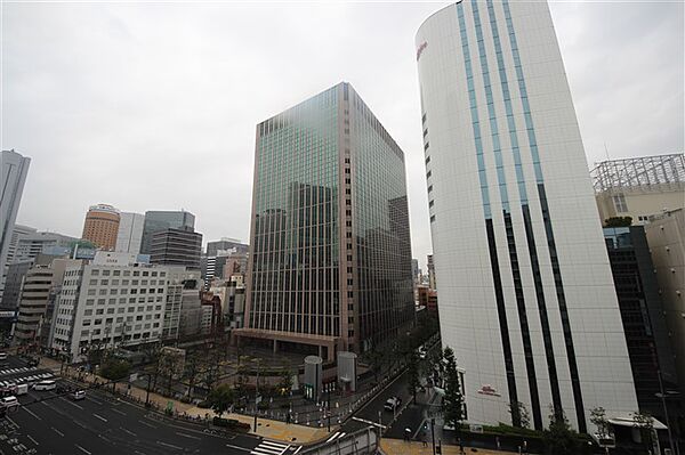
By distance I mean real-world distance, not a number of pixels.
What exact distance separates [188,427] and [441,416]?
33.6 m

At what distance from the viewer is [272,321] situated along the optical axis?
241 ft

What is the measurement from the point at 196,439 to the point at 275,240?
51045 mm

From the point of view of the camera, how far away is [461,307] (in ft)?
129

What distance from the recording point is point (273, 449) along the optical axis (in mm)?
30484

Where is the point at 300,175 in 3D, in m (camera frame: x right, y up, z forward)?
(-11.60, 14.62, 77.94)

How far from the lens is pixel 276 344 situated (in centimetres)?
7106

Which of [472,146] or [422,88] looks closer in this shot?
[472,146]

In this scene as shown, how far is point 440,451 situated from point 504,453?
22.3 feet

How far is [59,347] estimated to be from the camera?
6869cm

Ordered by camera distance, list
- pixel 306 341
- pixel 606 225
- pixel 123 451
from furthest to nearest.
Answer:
pixel 306 341 → pixel 606 225 → pixel 123 451

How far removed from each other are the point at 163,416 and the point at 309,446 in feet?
73.6

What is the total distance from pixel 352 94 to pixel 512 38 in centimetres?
4377

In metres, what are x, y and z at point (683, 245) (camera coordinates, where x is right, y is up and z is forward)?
(39.21, -2.10, 32.22)

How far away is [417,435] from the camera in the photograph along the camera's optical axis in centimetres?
3434

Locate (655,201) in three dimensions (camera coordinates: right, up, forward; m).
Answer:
(51.55, 4.32, 46.06)

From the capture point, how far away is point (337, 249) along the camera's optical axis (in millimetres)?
67750

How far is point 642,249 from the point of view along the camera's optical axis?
35.2 m

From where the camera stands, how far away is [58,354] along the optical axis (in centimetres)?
6738

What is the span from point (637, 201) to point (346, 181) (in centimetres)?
5438

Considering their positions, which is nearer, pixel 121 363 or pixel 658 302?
pixel 658 302

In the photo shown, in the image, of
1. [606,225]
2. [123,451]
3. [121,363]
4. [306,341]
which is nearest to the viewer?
[123,451]

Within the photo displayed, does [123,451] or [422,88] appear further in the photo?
[422,88]
